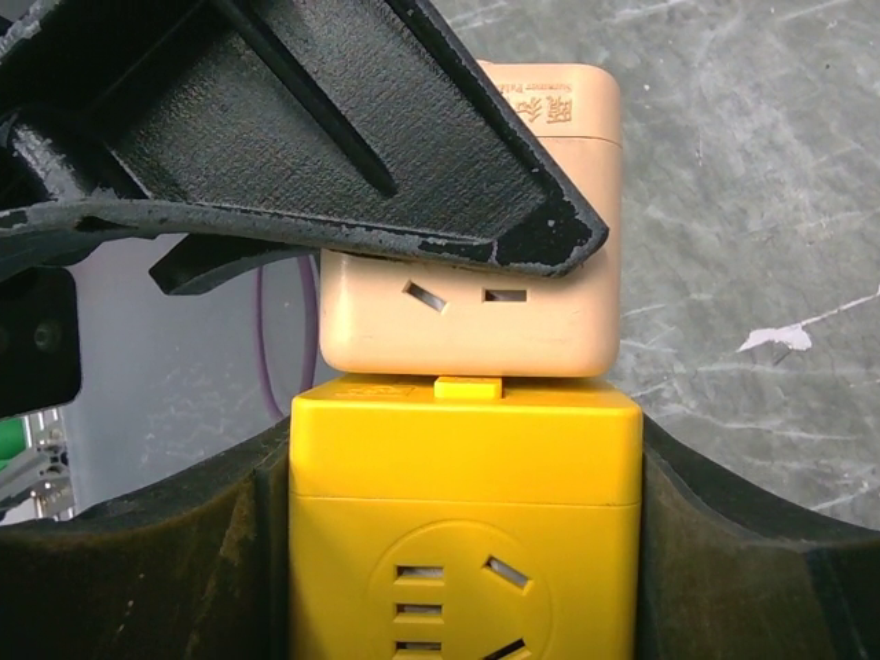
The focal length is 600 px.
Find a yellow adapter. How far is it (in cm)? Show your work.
Pixel: (465, 480)
Endpoints: (292, 517), (638, 517)
Size in the image = 638 − 292 = 346 px
Real size ≈ 5.4 cm
Depth = focal length × real size ÷ size in the image = 600 × 5.4 ÷ 346 = 9.4 cm
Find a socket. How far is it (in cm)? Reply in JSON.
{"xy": [417, 316], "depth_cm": 10.1}
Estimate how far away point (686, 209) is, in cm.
31.0
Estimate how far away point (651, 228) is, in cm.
31.8
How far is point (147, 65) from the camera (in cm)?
9.6
